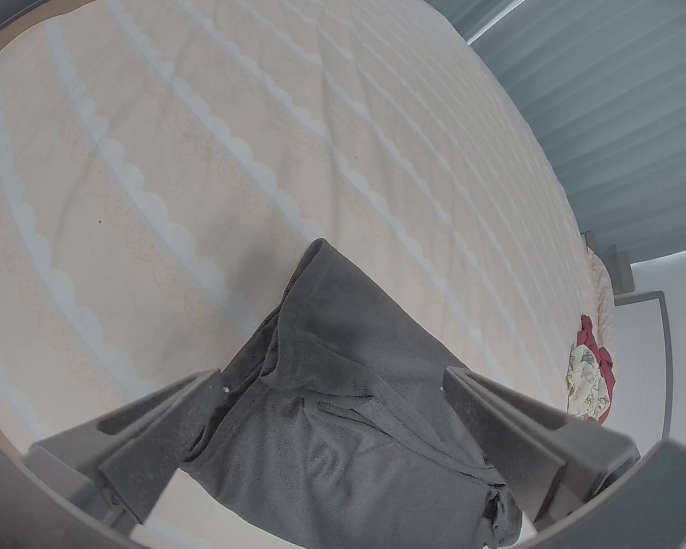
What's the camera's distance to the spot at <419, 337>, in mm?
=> The spot at <419, 337> sits about 205 mm away.
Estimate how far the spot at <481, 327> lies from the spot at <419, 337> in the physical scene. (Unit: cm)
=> Around 13.2 cm.
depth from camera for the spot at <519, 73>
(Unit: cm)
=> Maybe 80.8 cm.
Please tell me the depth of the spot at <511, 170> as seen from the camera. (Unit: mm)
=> That's 461 mm.
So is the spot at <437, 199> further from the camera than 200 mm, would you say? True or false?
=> True
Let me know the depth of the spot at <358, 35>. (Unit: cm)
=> 27.6 cm.
